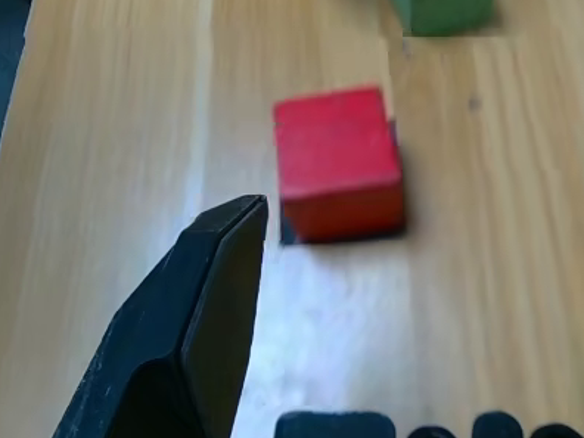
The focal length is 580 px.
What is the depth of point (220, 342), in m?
0.09
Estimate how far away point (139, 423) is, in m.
0.07
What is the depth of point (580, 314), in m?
0.20
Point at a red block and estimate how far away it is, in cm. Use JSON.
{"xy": [338, 155], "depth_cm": 19.6}
